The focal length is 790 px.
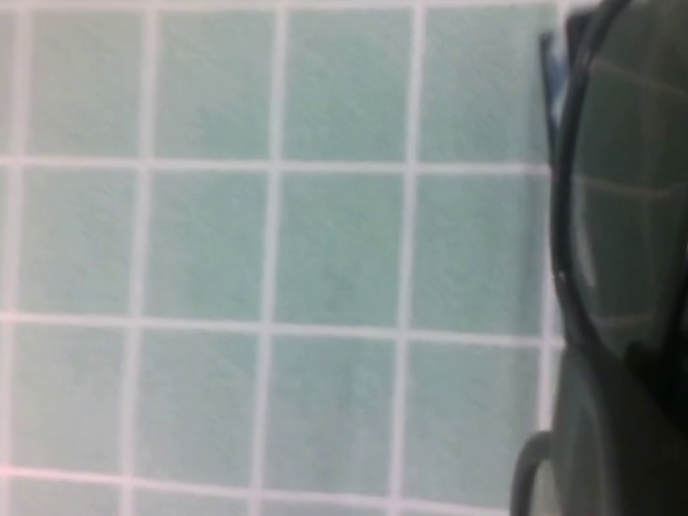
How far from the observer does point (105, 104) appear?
24.0cm

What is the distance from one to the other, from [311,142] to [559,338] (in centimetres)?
8.9

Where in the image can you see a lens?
(644, 168)

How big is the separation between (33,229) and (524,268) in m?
0.146

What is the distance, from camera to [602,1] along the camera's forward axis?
0.221m

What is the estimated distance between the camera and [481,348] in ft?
0.731

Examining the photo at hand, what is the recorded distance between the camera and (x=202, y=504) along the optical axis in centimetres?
23.2

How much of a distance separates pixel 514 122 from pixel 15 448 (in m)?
0.175

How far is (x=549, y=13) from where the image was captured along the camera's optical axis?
0.224m

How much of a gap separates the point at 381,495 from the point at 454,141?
0.102 metres

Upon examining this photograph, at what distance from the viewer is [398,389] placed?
22.6 cm

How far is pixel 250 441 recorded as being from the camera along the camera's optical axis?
0.230 metres

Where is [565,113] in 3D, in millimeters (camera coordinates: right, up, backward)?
(61, 40, -220)

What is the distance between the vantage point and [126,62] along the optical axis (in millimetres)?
239

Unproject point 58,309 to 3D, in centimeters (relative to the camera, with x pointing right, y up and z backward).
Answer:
(-8.6, -1.5, -24.0)
